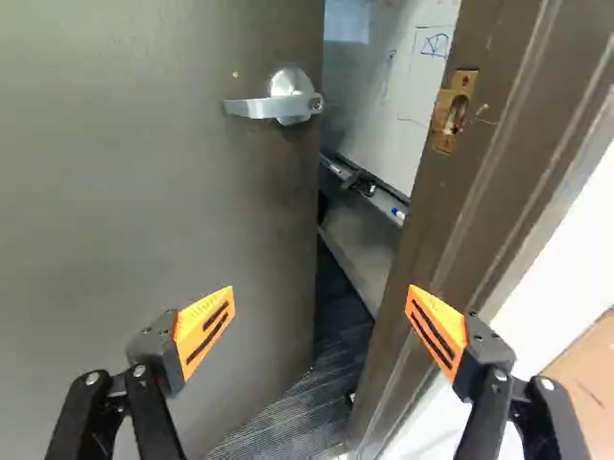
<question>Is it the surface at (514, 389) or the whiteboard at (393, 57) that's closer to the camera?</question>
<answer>The surface at (514, 389)</answer>
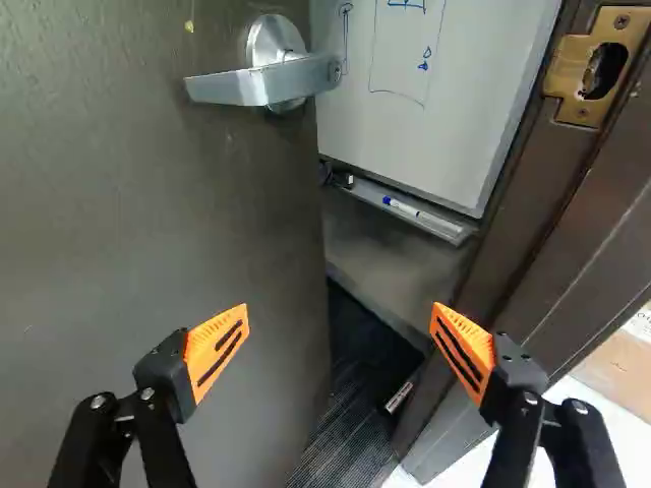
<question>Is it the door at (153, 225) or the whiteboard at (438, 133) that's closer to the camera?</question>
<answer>The door</answer>
